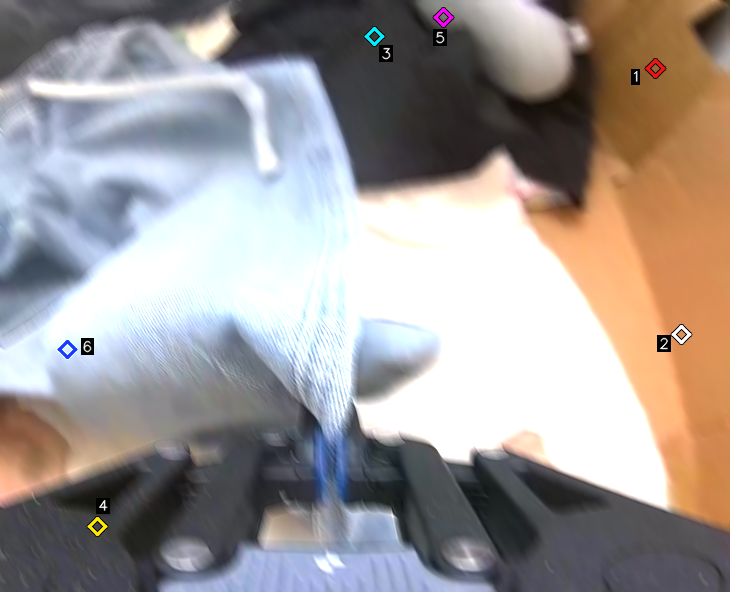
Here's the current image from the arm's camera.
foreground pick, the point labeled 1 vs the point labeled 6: The point labeled 6
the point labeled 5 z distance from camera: 352 mm
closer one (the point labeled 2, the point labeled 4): The point labeled 4
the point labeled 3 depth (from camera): 374 mm
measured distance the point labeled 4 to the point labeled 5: 417 mm
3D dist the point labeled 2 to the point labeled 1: 287 mm
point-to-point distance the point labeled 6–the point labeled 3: 361 mm
